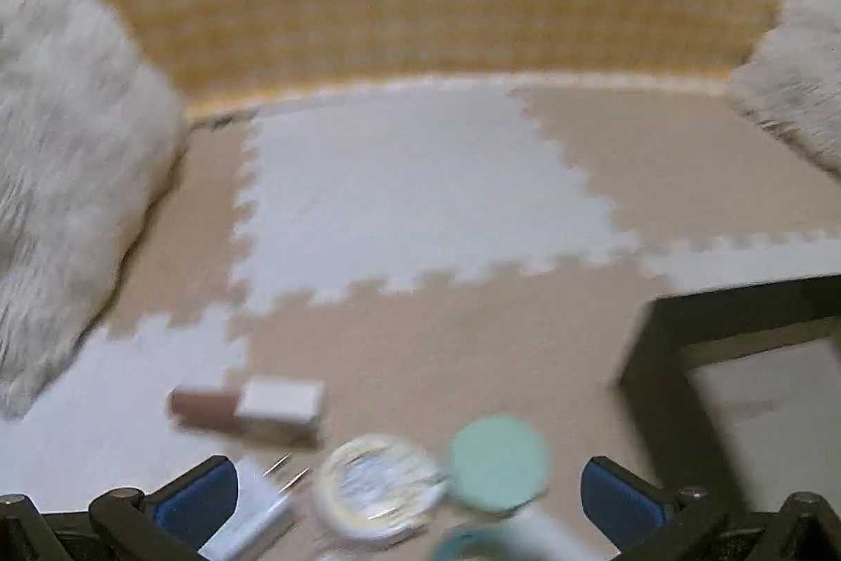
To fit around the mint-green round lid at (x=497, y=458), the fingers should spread 5 cm.
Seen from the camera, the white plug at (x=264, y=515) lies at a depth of 21 cm.
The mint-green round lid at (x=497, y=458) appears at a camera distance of 24 cm.
